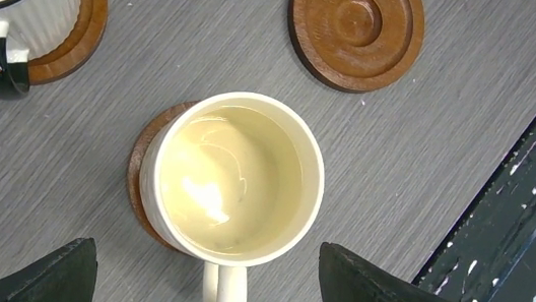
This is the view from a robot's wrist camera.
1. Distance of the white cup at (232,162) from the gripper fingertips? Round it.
16 centimetres
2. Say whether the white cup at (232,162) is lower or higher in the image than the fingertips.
higher
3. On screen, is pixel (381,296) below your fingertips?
yes
